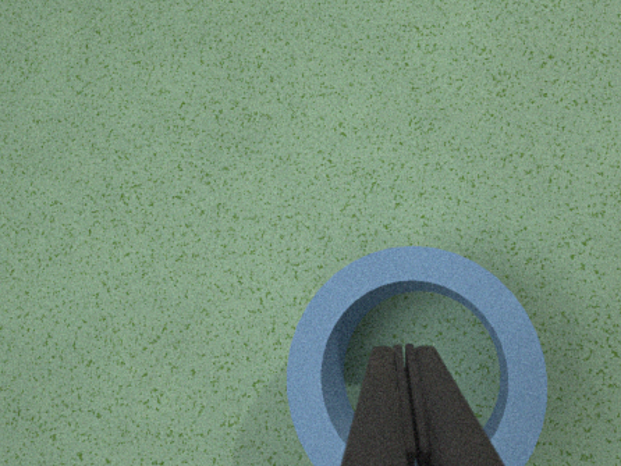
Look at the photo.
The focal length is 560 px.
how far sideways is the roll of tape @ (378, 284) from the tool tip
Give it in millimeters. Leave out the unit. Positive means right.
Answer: -3
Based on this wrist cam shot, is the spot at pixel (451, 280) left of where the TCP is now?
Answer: no
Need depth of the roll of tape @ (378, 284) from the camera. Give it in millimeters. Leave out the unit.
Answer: 239
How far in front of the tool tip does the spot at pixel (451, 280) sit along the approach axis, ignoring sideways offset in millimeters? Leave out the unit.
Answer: 94
